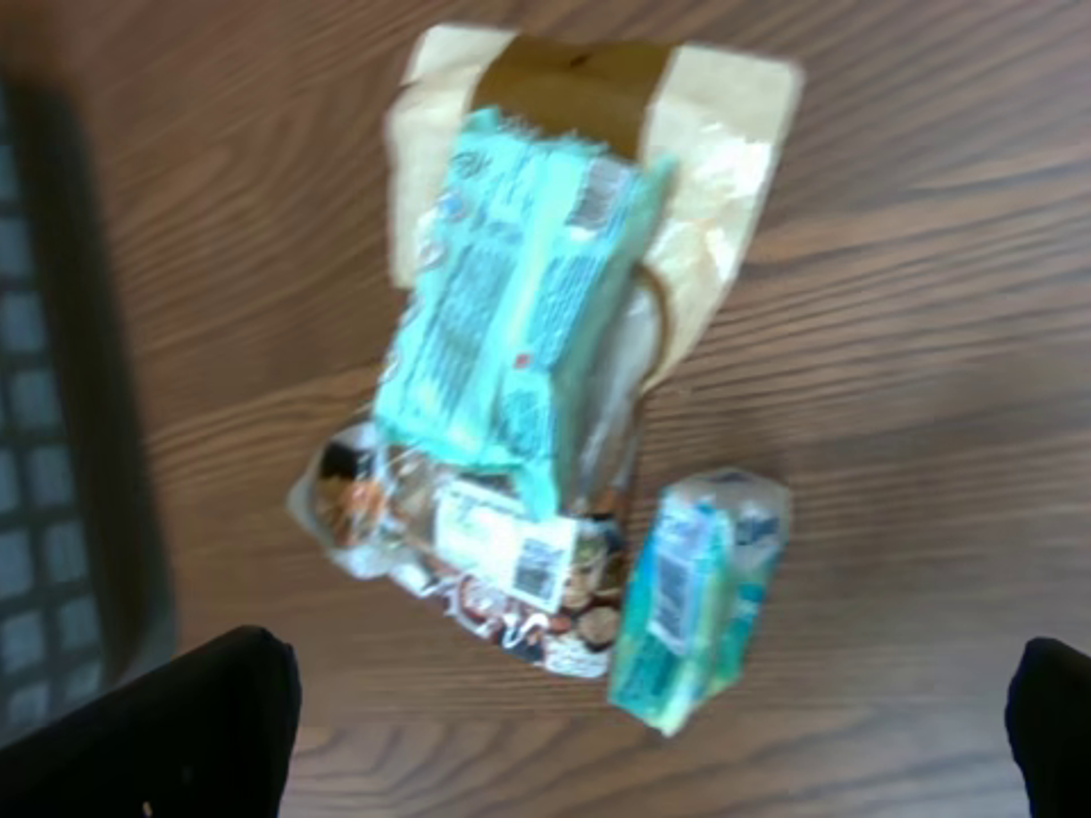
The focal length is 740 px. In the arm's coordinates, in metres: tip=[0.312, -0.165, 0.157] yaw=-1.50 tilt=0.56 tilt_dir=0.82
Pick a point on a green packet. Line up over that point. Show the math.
Green packet: at (721, 523)
Where the gripper would land: (835, 489)
Gap right in the image ≈ -0.022 m
Gap up in the image ≈ -0.003 m
Image right, in the arm's axes = (cos(yaw), sin(yaw)) = (cos(-1.50), sin(-1.50)) = (0.071, -0.997)
Image up, in the arm's axes = (-sin(yaw), cos(yaw)) = (0.997, 0.071)
Move = gap right · image right + gap up · image up = -0.022 · (0.071, -0.997) + (-0.003) · (0.997, 0.071) = (-0.005, 0.022) m
Target = tip + move = (0.312, -0.165) + (-0.005, 0.022) = (0.307, -0.143) m
Length of the move = √((-0.005)² + 0.022²) = 0.023 m
Lined up before the move (within 0.02 m)? 0.023 ≥ 0.02, so no
